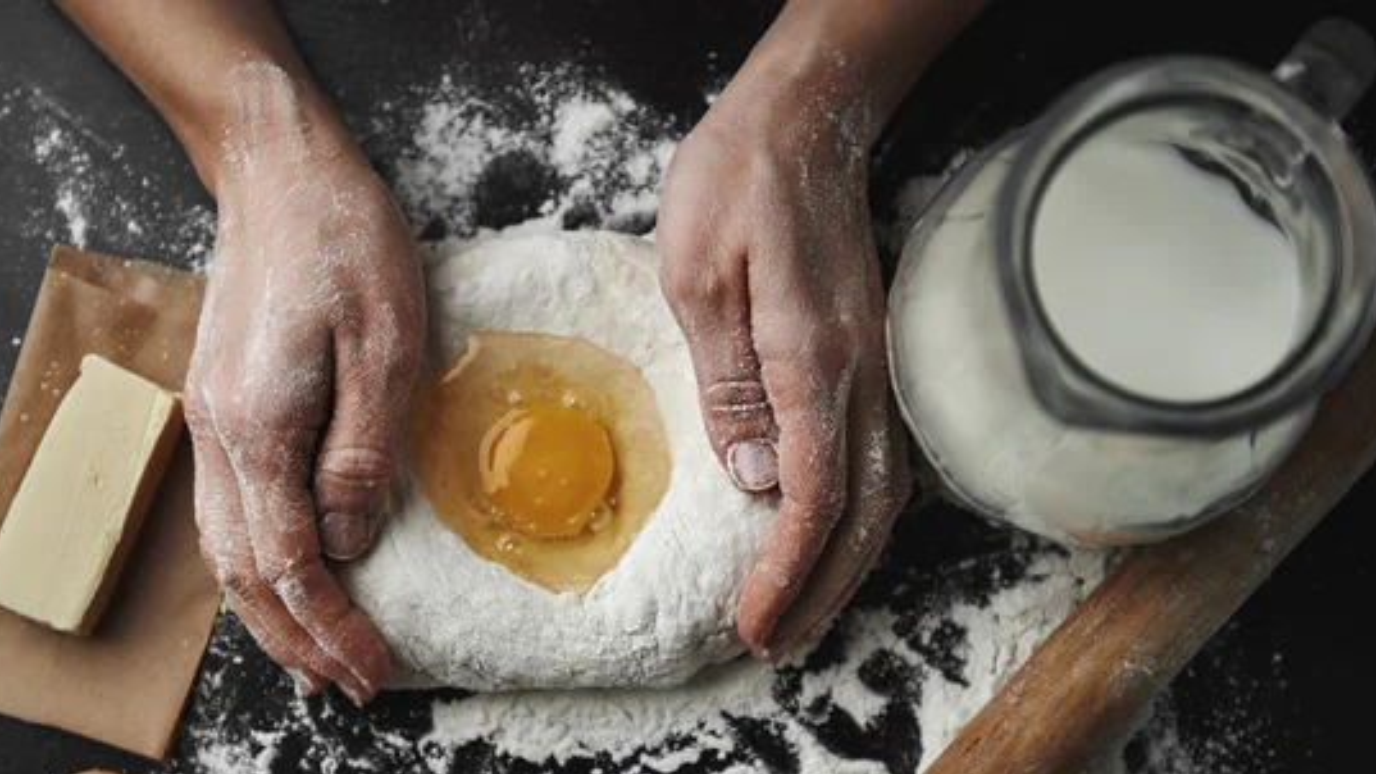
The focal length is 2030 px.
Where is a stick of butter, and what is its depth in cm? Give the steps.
Location: (83, 498)
Endpoints: (32, 618), (137, 378)
Span in pixels = sqrt((137 - 32)^2 + (618 - 378)^2) = 262 px
True span ≈ 7.7 cm
Depth = focal length * true span / span in pixels = 2030 * 7.7 / 262 = 59.7 cm
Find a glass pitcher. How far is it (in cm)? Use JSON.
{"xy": [1141, 293], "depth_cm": 49.2}
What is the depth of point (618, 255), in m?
0.58
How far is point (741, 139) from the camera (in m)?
0.56
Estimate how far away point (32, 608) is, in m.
0.59
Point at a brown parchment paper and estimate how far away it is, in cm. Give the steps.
Location: (157, 570)
Endpoints: (65, 729), (111, 257)
Span in pixels = sqrt((111 - 65)^2 + (729 - 257)^2) = 474 px
True span ≈ 14.2 cm
Depth = focal length * true span / span in pixels = 2030 * 14.2 / 474 = 60.8 cm
